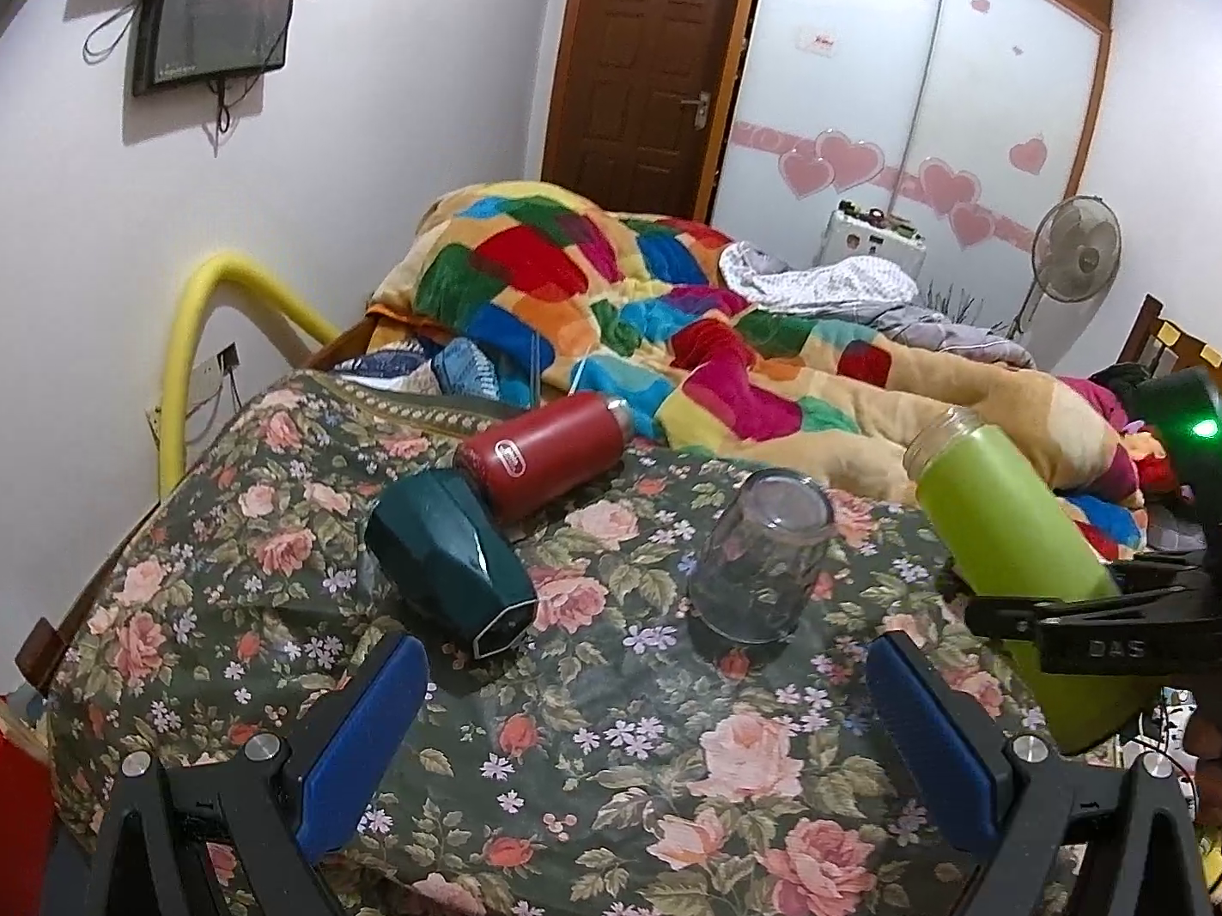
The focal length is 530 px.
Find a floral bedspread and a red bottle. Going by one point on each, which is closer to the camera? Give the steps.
Floral bedspread: pixel (638, 814), depth ≈ 21.6 cm
Red bottle: pixel (524, 462), depth ≈ 31.4 cm
Compare the depths: 21.6 < 31.4
Answer: floral bedspread
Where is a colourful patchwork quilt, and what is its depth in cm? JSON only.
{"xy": [591, 299], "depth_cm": 75.2}
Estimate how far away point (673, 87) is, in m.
2.04
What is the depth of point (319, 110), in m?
0.94
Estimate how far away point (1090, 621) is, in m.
0.13
